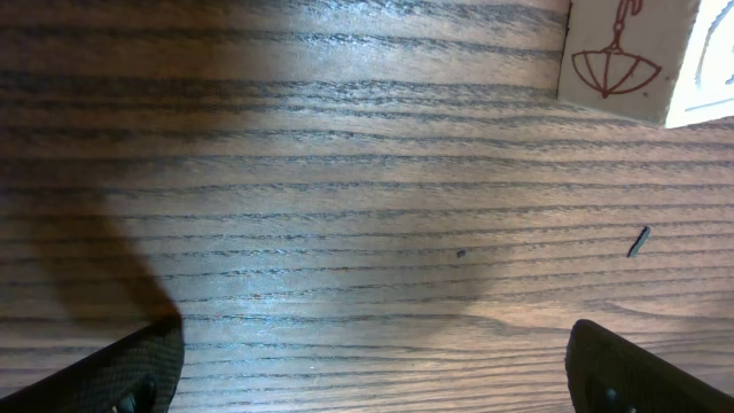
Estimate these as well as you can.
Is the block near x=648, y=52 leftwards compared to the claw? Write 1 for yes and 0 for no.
0
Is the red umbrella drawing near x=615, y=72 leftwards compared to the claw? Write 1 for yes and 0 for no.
0
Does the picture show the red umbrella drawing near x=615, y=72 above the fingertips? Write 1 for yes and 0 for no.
1
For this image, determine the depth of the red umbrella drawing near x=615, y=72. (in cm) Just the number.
8.1
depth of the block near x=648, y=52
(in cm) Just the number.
7.4
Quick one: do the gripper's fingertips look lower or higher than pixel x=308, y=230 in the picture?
lower
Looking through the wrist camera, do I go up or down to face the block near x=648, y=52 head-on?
up
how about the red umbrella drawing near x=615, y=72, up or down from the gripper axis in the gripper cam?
up
